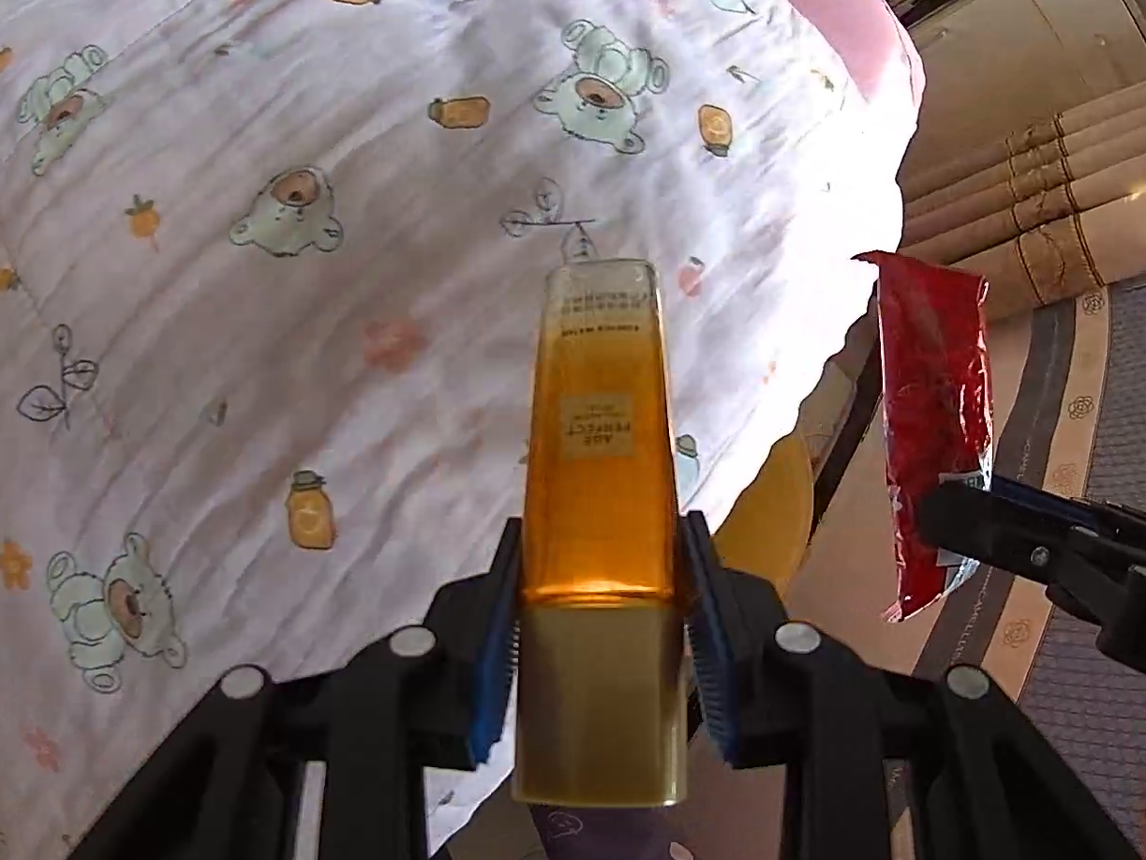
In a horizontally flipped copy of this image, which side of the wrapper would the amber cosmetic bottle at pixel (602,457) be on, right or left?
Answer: right
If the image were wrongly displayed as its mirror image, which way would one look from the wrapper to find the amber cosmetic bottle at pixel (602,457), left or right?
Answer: right
